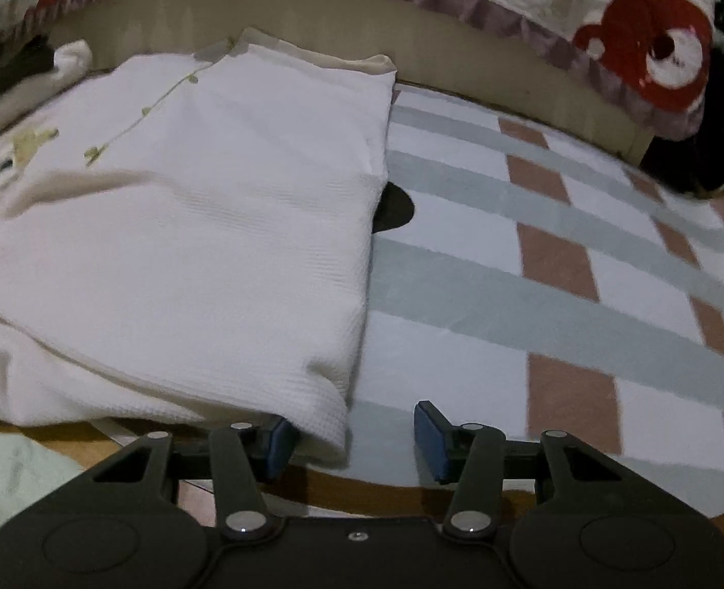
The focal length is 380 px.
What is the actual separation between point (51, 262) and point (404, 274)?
245 mm

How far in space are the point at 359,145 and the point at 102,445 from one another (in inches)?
12.04

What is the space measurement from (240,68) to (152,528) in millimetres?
561

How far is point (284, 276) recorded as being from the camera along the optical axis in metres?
0.206

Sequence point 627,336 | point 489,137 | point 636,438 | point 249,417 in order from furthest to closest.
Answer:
point 489,137
point 627,336
point 636,438
point 249,417

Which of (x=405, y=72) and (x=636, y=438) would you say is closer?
(x=636, y=438)

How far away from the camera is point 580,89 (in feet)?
1.385

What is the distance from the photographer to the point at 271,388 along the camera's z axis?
5.30 inches

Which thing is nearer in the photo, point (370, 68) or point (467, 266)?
point (467, 266)

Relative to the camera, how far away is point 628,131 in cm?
43.4

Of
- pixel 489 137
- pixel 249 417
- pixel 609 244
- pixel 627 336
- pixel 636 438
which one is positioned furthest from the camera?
pixel 489 137

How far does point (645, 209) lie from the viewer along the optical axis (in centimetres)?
36.4

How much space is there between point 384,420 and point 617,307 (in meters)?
0.204

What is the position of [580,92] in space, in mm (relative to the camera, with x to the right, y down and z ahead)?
(313, -298, 426)

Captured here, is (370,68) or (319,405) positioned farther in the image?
(370,68)

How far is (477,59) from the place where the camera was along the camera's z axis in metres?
0.445

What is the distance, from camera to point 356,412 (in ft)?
0.554

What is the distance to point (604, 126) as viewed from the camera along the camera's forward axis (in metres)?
0.447

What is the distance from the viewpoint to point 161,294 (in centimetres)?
18.9

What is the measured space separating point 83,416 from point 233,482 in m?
0.119

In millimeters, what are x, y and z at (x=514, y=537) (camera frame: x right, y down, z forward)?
(24, 38, 47)

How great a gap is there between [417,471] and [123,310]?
0.172 m

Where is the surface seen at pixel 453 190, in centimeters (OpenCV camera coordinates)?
(7.6, -8.8, 30.3)
